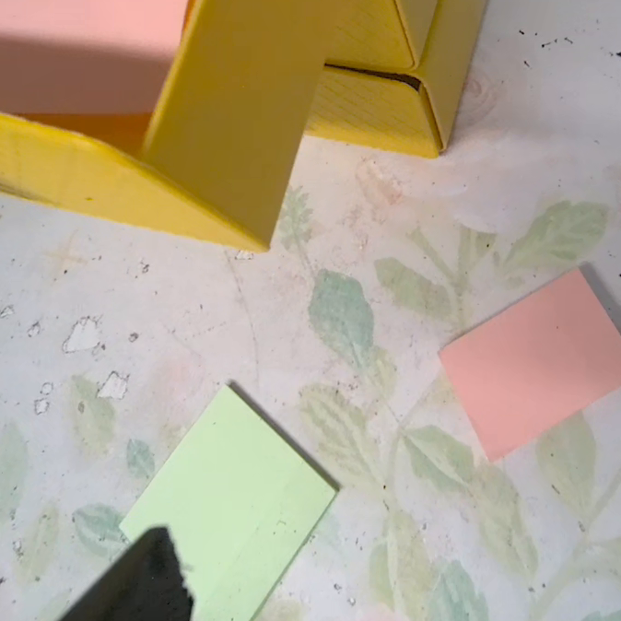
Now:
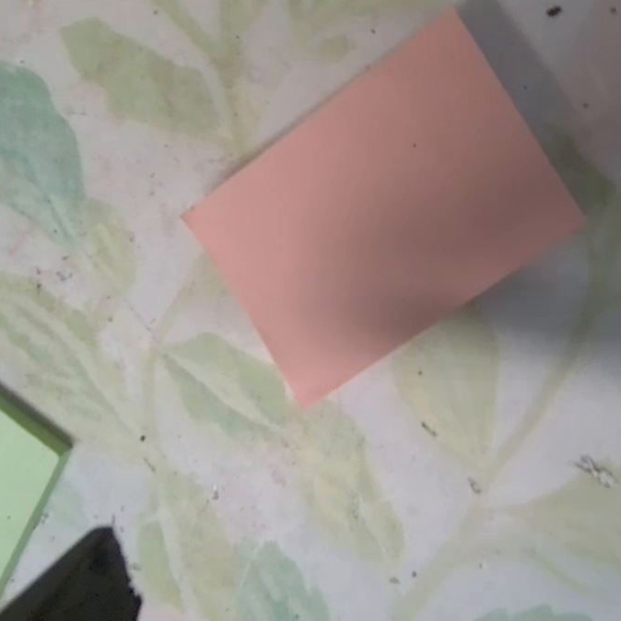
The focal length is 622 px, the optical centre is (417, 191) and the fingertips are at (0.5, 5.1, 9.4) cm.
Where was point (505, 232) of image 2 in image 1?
[601, 375]
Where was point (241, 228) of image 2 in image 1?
[465, 362]
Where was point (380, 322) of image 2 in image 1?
[534, 419]
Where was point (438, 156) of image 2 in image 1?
[567, 335]
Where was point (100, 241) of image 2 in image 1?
[377, 369]
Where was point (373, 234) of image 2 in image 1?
[533, 371]
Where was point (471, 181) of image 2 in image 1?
[584, 348]
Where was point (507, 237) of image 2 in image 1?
[601, 377]
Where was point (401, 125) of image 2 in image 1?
[549, 318]
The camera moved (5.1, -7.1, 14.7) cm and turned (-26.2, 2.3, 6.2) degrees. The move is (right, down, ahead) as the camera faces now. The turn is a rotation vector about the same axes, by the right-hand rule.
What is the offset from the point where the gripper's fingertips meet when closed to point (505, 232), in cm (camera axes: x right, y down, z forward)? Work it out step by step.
Match in image 1: (601, 375)
Lens distortion: small, but non-square pixels can throw off triangulation
Estimated depth ~ 13.7 cm
Right of the camera = (x - centre x) * depth / focal length = (505 - 417) * 13.7 / 622 = 1.9 cm
Down from the camera = (y - centre y) * depth / focal length = (232 - 191) * 13.7 / 622 = 0.9 cm
From the fingertips = (right, down, depth) - fingertips = (1.9, 0.9, 13.7) - (0.5, 5.1, 9.4) = (1.4, -4.2, 4.3) cm
If I closed now, would that point be between the fingertips? no
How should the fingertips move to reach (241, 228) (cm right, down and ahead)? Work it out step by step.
Match in image 1: (465, 362)
Lens distortion: small
Without the rotation = (465, 362) rotated by (26.2, -2.3, -6.2) degrees = (441, 68)
Shift in x = 441 - 241 = 200 px
Pixels from centre = 441 - 417 = 24 px
Depth = (focal length * move right - pixels from centre * move ahead) / shift = (622 * 5.1 - 24 * 14.7) / 200 = (3172.2 - 352.8) / 200 = 2819.4 / 200 = 14.1 cm
Right of the camera = (x - centre x) * depth / focal length = (241 - 417) * 14.1 / 622 = -4.0 cm
Down from the camera = (y - centre y) * depth / focal length = (228 - 191) * 14.1 / 622 = 0.8 cm
From the fingertips = (right, down, depth) - fingertips = (-4.0, 0.8, 14.1) - (0.5, 5.1, 9.4) = (-4.5, -4.3, 4.7) cm
If I closed now, would that point be between the fingertips? no
